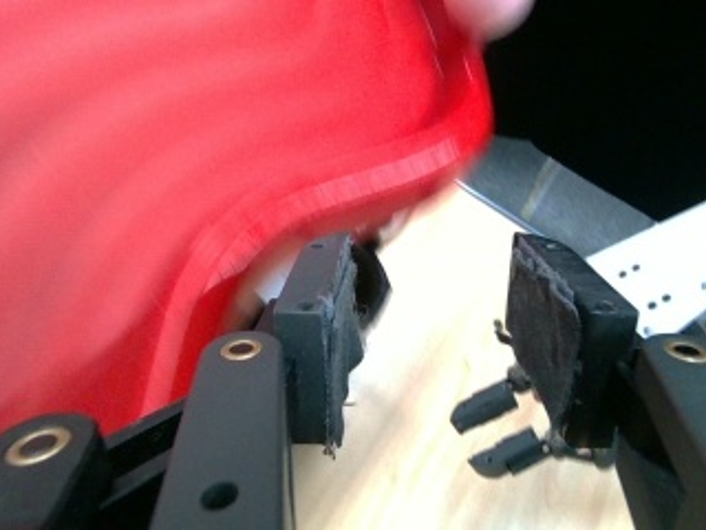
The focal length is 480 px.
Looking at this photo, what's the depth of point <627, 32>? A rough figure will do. From where the picture was taken, point <627, 32> is about 100 centimetres away.
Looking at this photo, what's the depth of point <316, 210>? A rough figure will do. From where the picture was taken, point <316, 210> is about 12 centimetres away.
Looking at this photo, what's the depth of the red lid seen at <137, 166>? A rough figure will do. From where the picture was taken, the red lid seen at <137, 166> is about 12 centimetres away.
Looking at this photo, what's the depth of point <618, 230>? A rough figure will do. From where the picture was taken, point <618, 230> is about 144 centimetres away.
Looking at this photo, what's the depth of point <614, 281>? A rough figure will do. From where the picture was taken, point <614, 281> is about 23 centimetres away.
